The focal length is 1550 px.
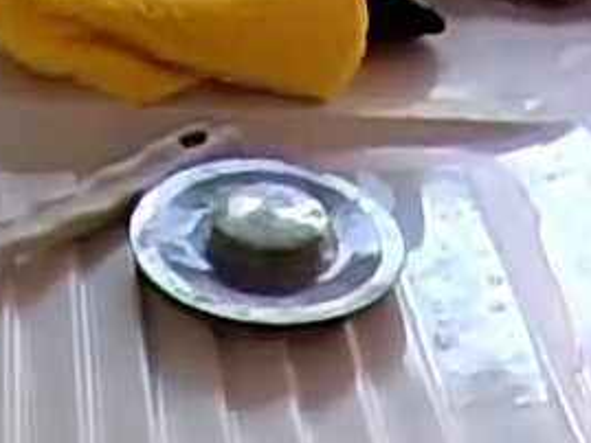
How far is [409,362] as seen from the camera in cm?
45.4

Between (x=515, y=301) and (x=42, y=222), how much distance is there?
0.486 ft

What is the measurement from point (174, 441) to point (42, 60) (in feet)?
0.522

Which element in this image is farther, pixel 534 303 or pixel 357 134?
pixel 357 134

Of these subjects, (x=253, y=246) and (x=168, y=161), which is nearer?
(x=253, y=246)

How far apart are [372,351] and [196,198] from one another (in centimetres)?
8.5

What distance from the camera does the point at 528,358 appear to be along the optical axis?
0.472m

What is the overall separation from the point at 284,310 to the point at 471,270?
74mm

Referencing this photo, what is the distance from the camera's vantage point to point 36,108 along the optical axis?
0.543 meters

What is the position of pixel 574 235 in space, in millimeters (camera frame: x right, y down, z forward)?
(92, 5, 518)

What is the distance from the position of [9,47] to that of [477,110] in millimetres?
172

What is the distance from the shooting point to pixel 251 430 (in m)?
0.428

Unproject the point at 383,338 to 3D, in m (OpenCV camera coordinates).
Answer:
(0.026, 0.035, 0.460)

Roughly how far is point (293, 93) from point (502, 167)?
0.080m

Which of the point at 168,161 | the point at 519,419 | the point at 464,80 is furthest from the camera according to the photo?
the point at 464,80

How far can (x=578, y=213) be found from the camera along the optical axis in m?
0.529

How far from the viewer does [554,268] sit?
502 millimetres

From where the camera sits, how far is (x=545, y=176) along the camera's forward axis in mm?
545

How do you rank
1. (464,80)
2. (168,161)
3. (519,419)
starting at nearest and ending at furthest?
1. (519,419)
2. (168,161)
3. (464,80)

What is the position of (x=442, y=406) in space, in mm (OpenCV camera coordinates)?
(42, 52, 442)

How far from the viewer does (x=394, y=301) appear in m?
0.466

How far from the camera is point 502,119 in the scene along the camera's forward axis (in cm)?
57.6

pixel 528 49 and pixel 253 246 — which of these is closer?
pixel 253 246
